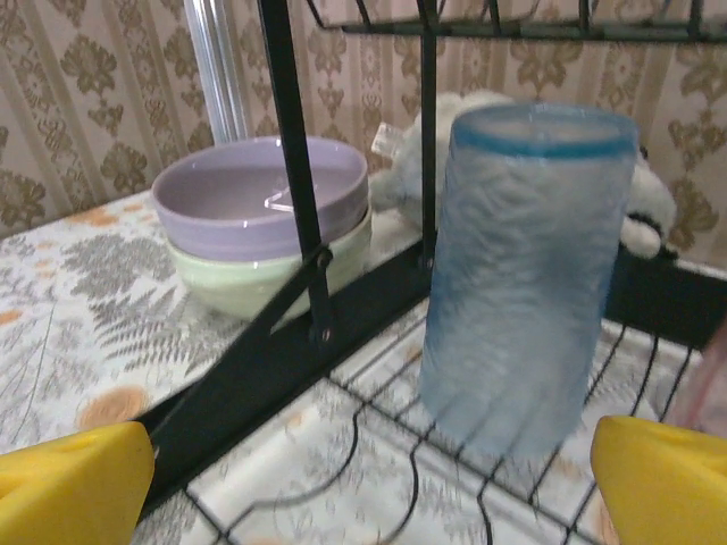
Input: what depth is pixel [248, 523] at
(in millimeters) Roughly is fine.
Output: about 206 millimetres
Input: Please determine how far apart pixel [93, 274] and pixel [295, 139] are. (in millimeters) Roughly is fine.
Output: about 338 millimetres
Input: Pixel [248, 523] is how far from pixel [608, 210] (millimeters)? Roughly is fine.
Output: about 204 millimetres
